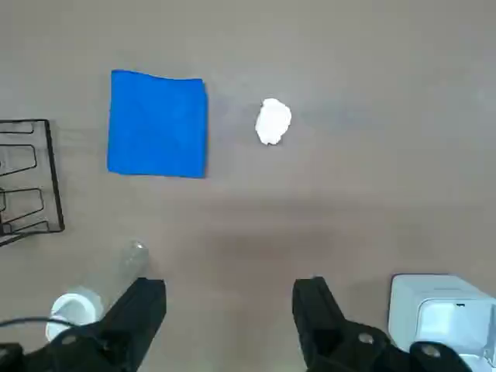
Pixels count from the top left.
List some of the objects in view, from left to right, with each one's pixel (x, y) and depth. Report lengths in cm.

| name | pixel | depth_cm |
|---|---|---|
| black wire rack | [30, 204] | 61.1 |
| white plastic container | [86, 303] | 41.1 |
| blue cloth | [158, 125] | 55.7 |
| crumpled white tissue | [273, 119] | 56.0 |
| white plastic container | [447, 310] | 56.0 |

